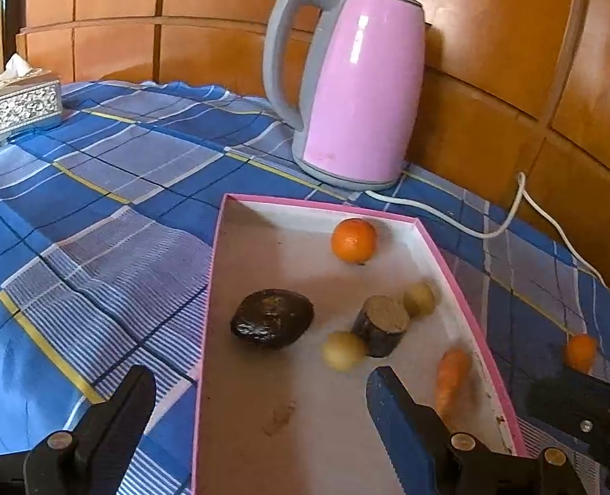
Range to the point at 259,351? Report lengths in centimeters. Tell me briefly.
The point at 259,351 appears at a camera distance of 20.8cm.

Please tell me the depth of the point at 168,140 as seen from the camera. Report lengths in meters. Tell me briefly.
The point at 168,140 is at a depth of 0.441m.

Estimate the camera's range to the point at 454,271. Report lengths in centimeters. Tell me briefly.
The camera sees the point at 454,271 at a depth of 32.9cm.

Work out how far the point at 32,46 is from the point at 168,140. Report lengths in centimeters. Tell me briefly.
Measured in 3D, the distance from the point at 32,46 to the point at 168,140 is 102.8cm.

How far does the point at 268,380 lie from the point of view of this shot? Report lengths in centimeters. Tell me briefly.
Measured from the camera, the point at 268,380 is 19.4cm away.

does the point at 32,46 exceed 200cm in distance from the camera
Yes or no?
No

